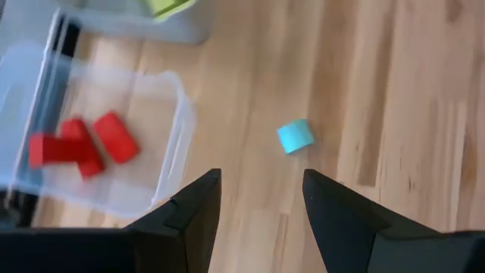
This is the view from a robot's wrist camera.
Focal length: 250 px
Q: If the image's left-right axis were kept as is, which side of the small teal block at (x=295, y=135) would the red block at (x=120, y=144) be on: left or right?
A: left
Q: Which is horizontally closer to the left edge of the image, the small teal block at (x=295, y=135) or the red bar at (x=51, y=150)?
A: the red bar
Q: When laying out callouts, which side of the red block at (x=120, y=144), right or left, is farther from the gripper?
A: left
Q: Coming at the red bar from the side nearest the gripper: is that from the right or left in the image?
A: right
